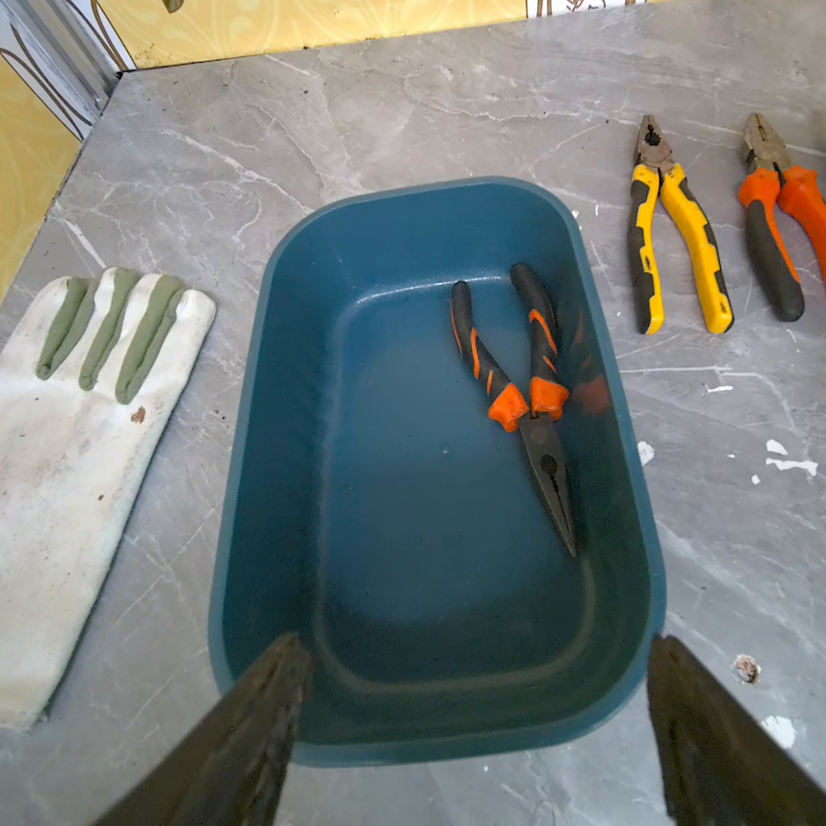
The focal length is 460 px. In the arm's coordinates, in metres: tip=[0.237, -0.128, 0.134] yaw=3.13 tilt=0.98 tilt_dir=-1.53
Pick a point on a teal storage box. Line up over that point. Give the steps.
Teal storage box: pixel (475, 641)
Going straight down, the gripper lands at: (491, 666)
Gap right in the image ≈ -0.007 m
Gap up in the image ≈ 0.010 m
Image right, in the arm's axes = (cos(yaw), sin(yaw)) = (cos(3.13), sin(3.13)) = (-1.000, 0.012)
Image up, in the arm's axes = (-sin(yaw), cos(yaw)) = (-0.012, -1.000)
Move = gap right * image right + gap up * image up = -0.007 * (-1.000, 0.012) + 0.010 * (-0.012, -1.000) = (0.007, -0.010) m
Target = tip + move = (0.237, -0.128) + (0.007, -0.010) = (0.244, -0.138) m
Distance to move = sqrt(0.007^2 + (-0.010)^2) = 0.012 m
Already lined up (within 0.02 m)? 0.012 < 0.02, so yes
